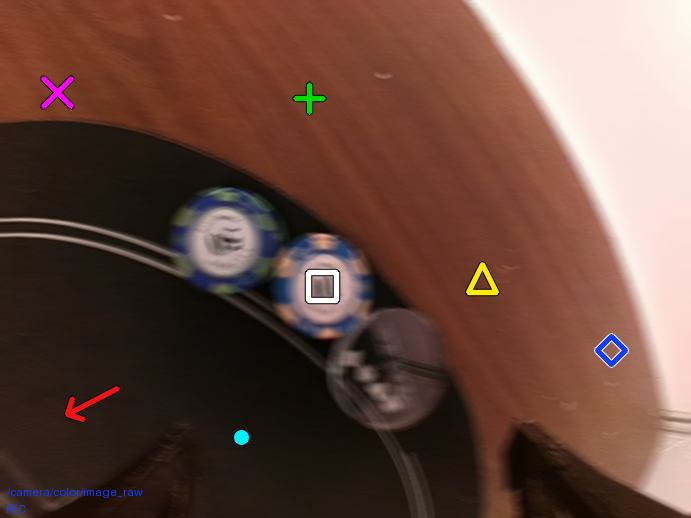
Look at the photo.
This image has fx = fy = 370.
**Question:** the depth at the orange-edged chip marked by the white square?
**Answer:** The depth is 14.8 cm.

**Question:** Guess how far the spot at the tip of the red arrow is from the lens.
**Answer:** About 11.2 cm.

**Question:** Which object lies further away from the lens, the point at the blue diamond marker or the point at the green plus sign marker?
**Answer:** The point at the blue diamond marker, it's more distant.

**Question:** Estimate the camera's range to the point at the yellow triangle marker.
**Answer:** Somewhere near 21.0 cm.

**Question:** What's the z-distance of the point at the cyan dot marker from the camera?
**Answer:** 14.3 cm.

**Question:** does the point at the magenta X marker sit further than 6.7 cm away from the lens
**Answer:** yes

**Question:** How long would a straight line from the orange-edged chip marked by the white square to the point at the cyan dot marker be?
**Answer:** roughly 7.7 cm

